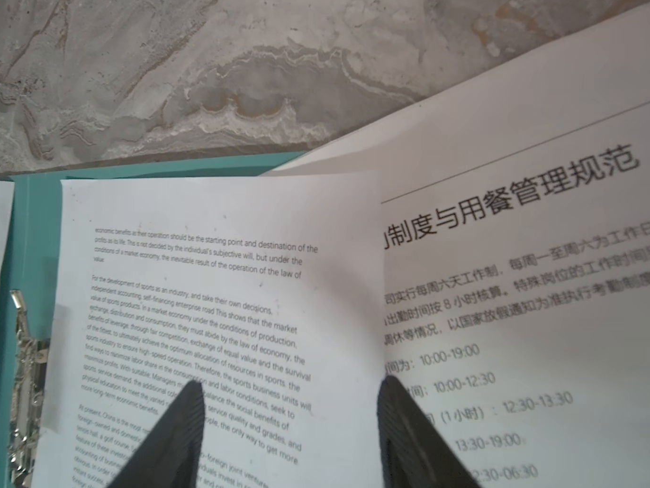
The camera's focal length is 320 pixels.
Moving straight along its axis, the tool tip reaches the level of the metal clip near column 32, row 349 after 8 cm.
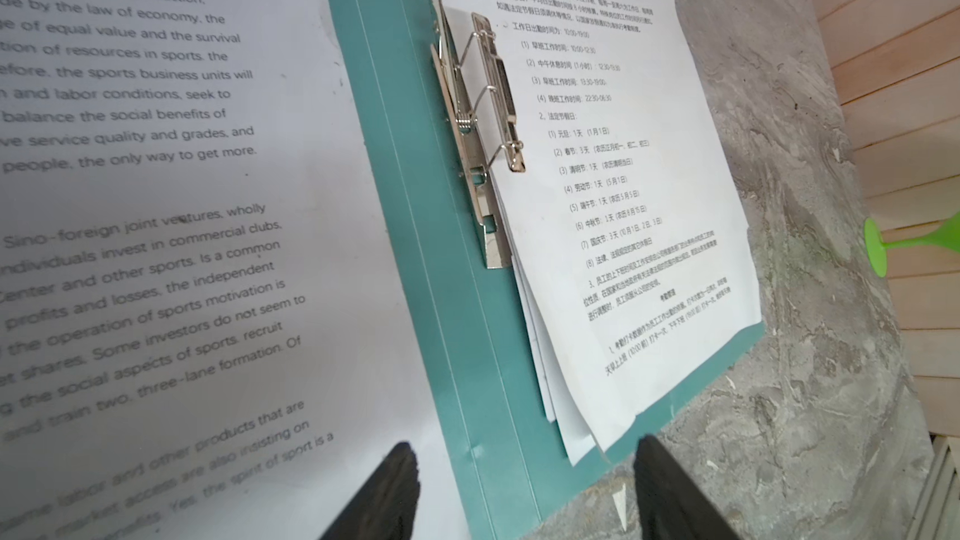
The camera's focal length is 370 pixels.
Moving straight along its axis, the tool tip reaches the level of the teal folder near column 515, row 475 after 4 cm.
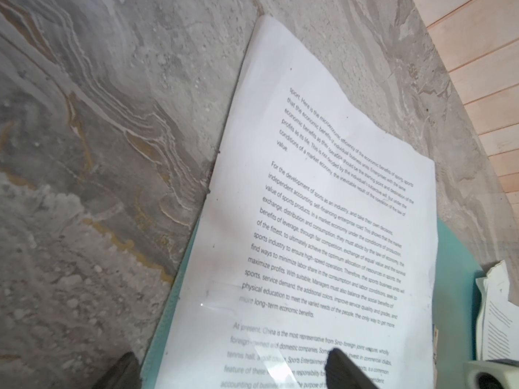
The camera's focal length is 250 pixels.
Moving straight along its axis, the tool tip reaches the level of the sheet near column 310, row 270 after 6 cm.
